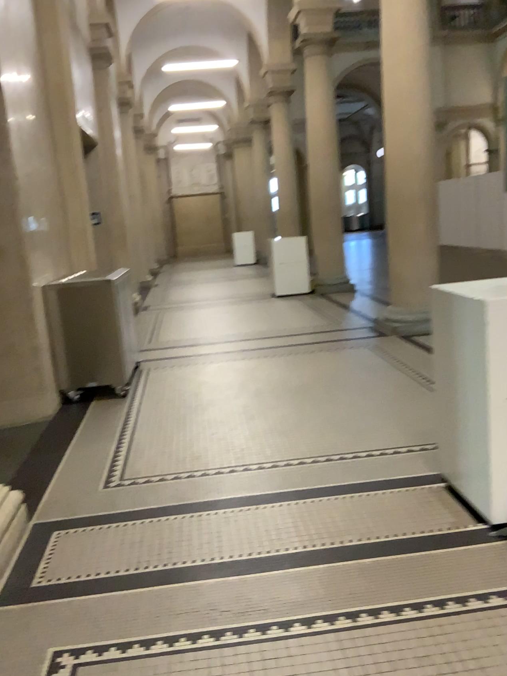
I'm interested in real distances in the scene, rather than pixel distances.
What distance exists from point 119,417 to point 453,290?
2.75 metres

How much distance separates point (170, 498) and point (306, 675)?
1467 millimetres

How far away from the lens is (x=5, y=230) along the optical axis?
4.71 meters

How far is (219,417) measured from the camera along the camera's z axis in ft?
15.0

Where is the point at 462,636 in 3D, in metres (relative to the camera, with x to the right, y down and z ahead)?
(0.67, 0.96, 2.09)

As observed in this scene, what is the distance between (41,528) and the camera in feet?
10.1

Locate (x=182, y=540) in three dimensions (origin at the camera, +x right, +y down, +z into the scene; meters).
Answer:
(-0.32, 0.90, 2.88)

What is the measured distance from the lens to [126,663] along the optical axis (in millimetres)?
2113

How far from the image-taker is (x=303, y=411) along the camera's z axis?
4.54 meters

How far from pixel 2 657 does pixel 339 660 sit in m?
1.14

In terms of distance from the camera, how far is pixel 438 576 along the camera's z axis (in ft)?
7.90

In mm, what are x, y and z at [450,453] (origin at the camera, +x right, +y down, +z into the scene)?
(984, 575, 3232)

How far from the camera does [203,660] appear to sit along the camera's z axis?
81.5 inches

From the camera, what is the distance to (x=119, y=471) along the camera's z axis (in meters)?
3.73

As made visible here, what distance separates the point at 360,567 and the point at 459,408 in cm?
91

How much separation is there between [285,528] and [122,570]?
736mm

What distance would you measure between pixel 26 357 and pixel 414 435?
2948mm

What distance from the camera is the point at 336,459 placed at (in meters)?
3.67
